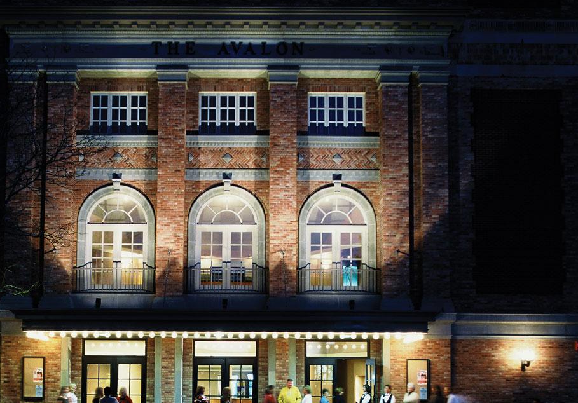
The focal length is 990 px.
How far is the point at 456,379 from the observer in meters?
29.0

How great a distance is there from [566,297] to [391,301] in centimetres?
529

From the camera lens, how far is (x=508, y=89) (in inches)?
1194

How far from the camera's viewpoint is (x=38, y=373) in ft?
92.3

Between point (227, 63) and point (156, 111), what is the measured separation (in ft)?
8.52

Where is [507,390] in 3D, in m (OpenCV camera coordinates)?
(6.34, 5.49, 29.10)

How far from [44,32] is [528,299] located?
646 inches

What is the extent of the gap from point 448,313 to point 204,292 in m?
7.07

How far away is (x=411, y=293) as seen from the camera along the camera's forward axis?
2918cm

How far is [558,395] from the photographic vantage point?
2916 centimetres

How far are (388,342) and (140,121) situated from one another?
32.5 ft

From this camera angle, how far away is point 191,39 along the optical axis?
29.7 metres

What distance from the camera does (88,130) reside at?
29.6 m

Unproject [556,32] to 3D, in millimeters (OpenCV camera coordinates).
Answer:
(8084, -5125, 30459)

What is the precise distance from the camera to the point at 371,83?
30.4 metres

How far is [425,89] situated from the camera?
29644 mm

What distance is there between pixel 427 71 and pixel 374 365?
8.83 m

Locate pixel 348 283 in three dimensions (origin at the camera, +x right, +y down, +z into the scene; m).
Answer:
(1.75, 2.40, 29.24)
